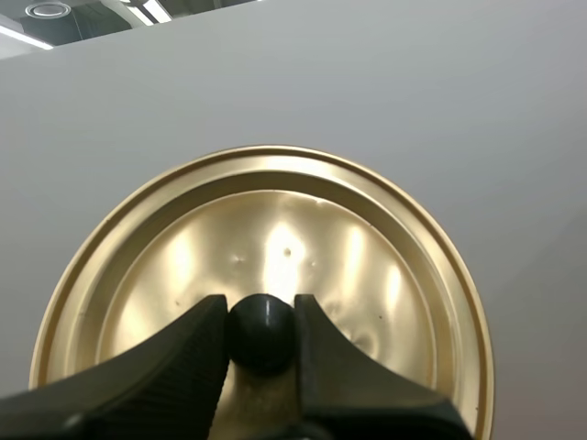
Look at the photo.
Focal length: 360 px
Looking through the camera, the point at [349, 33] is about 16.9 in away.
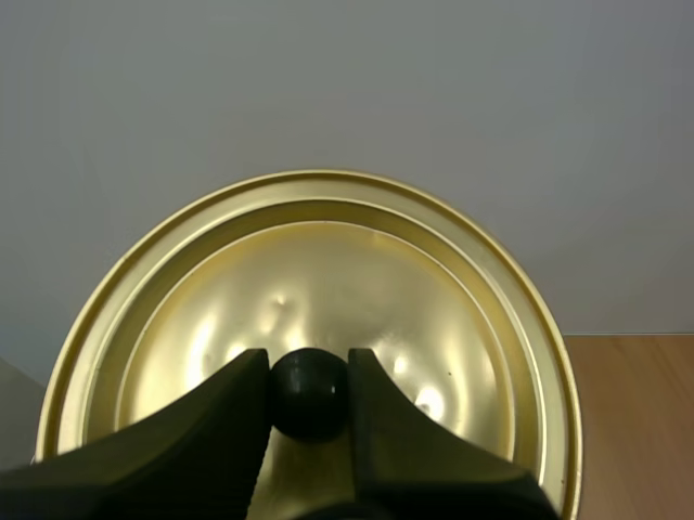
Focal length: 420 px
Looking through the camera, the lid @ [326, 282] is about 6.3 in away.
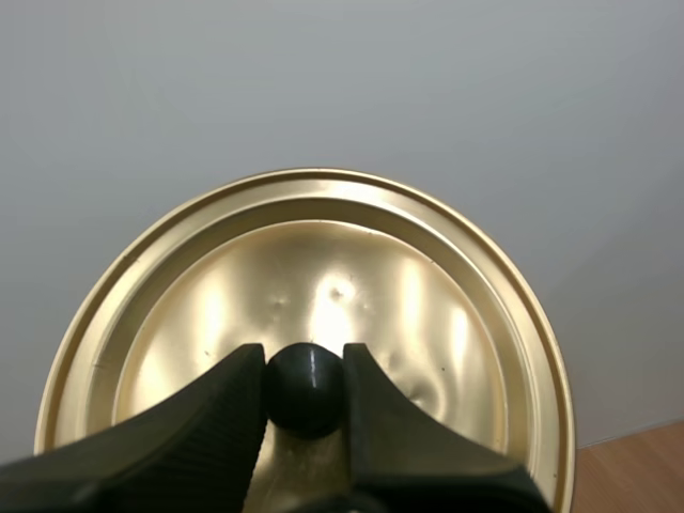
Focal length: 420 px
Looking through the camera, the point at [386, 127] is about 15.8 in away.
